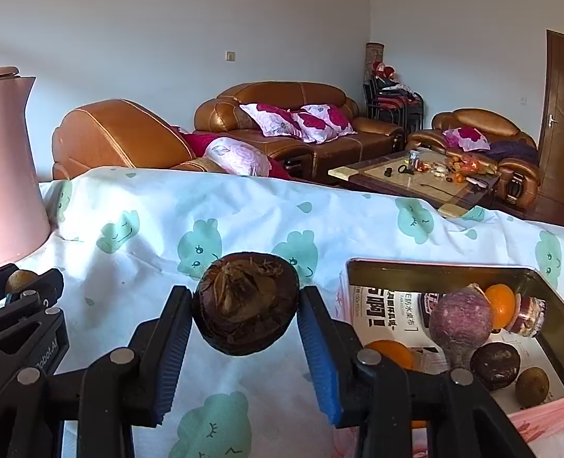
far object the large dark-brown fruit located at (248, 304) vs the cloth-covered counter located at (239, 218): the cloth-covered counter
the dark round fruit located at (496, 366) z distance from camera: 0.169m
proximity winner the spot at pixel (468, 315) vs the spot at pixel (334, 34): the spot at pixel (468, 315)
